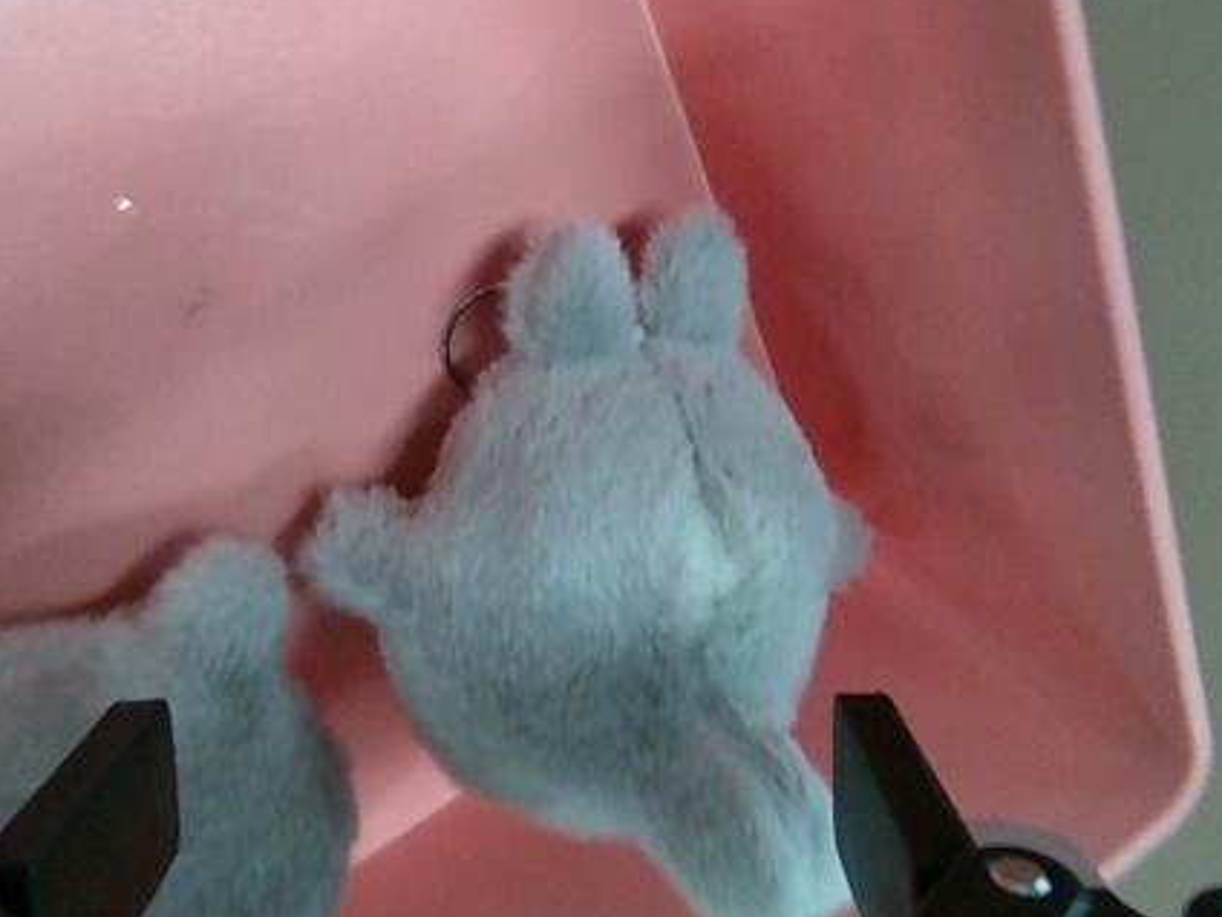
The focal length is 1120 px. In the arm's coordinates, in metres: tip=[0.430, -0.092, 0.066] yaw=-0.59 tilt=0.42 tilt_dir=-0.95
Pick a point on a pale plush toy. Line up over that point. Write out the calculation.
Pale plush toy: pixel (606, 581)
Spot straight below the gripper: (449, 629)
Offset right in the picture ≈ 0.022 m
Offset up in the picture ≈ 0.011 m
Picture right, in the arm's axes = (cos(yaw), sin(yaw)) = (cos(-0.59), sin(-0.59)) = (0.831, -0.556)
Picture up, in the arm's axes = (-sin(yaw), cos(yaw)) = (0.556, 0.831)
Move = offset right × picture right + offset up × picture up = 0.022 × (0.831, -0.556) + 0.011 × (0.556, 0.831) = (0.024, -0.003) m
Goal = tip + move = (0.430, -0.092) + (0.024, -0.003) = (0.454, -0.095) m
Distance to move = √(0.024² + (-0.003)²) = 0.024 m
Lined up before the move (within 0.02 m)? 0.024 ≥ 0.02, so no
